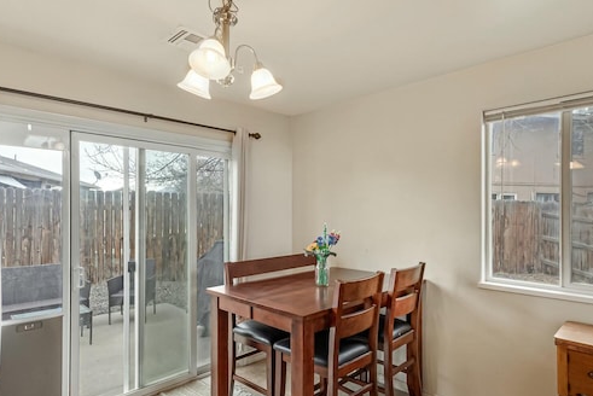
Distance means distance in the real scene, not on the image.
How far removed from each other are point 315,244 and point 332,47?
1.32 metres

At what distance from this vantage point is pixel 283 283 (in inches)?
103

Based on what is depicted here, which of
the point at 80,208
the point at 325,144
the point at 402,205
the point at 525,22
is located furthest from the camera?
the point at 325,144

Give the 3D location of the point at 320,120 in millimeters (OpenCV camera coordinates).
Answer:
(237, -765, 3627)

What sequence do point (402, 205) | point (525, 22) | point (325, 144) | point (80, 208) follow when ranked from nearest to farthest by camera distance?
point (525, 22)
point (80, 208)
point (402, 205)
point (325, 144)

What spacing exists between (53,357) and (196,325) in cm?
107

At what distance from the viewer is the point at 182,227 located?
3038 millimetres

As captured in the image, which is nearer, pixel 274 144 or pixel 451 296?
pixel 451 296

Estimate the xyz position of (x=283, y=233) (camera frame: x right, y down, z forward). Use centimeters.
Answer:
(-14, 38, 376)

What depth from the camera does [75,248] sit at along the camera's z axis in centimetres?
243

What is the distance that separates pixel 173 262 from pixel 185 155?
911mm

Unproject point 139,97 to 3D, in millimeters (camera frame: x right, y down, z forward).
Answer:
(-1201, -765, 2790)

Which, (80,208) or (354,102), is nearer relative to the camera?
(80,208)

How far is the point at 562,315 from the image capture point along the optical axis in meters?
2.16

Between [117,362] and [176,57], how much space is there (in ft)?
7.44

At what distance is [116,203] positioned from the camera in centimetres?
268

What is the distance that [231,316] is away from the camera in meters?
2.43

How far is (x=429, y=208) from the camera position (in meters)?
2.79

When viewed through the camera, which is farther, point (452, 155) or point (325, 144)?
point (325, 144)

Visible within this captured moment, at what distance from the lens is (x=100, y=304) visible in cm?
260

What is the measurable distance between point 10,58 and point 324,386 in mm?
2842

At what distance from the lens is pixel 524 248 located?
2442 millimetres

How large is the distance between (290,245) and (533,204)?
7.25 ft
